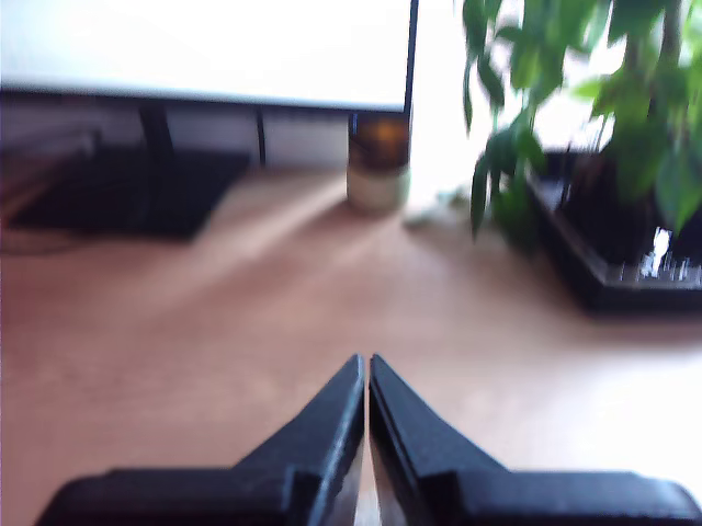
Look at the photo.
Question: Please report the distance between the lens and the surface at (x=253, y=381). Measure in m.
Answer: 0.313 m.

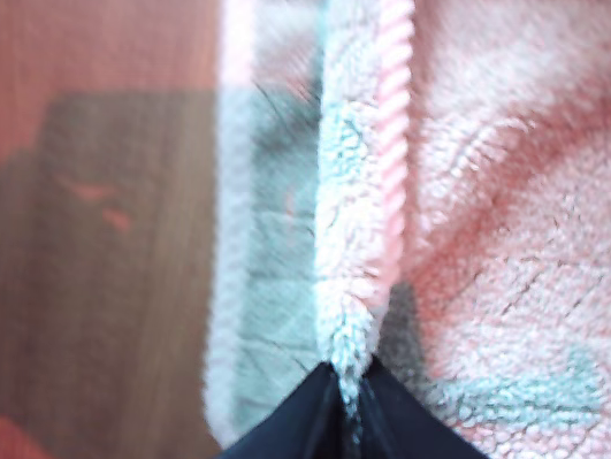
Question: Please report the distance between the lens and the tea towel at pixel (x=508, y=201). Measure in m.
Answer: 0.156 m.

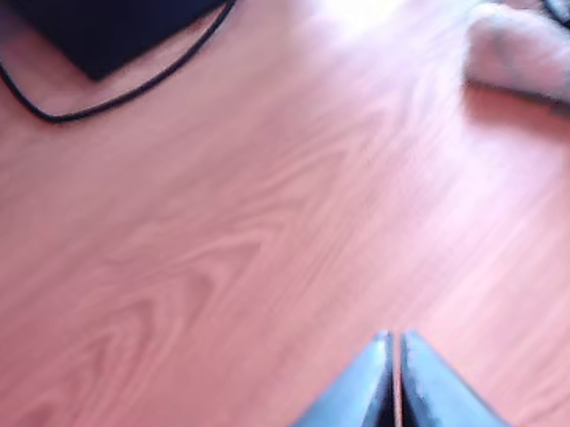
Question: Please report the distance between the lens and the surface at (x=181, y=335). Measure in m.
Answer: 0.345 m.

